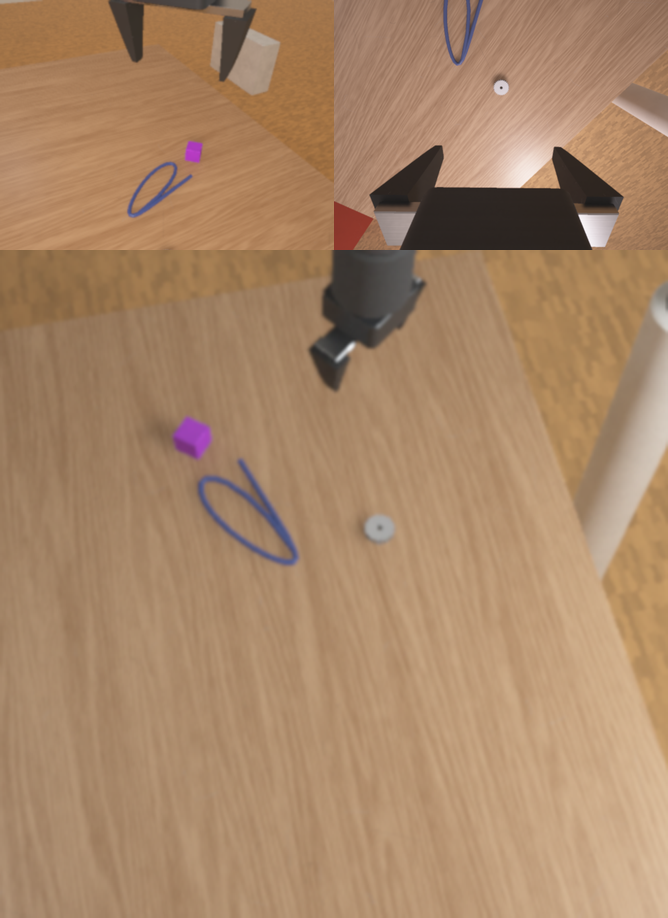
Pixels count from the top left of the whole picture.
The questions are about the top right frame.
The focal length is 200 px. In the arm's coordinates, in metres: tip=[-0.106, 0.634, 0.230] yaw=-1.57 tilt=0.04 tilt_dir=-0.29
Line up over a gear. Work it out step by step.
Gear: at (502, 89)
Going straight down, the gripper lands at: (497, 74)
Error right in the picture ≈ 0.010 m
Error up in the picture ≈ -0.028 m
Picture right, in the arm's axes = (cos(yaw), sin(yaw)) = (cos(-1.57), sin(-1.57)) = (0.001, -1.000)
Picture up, in the arm's axes = (-sin(yaw), cos(yaw)) = (1.000, 0.001)
Move = error right × picture right + error up × picture up = 0.010 × (0.001, -1.000) + (-0.028) × (1.000, 0.001) = (-0.028, -0.010) m
Goal = tip + move = (-0.106, 0.634) + (-0.028, -0.010) = (-0.134, 0.624) m
Length of the move = √((-0.028)² + (-0.010)²) = 0.030 m
Lined up already (within 0.02 m)? 0.030 ≥ 0.02, so no
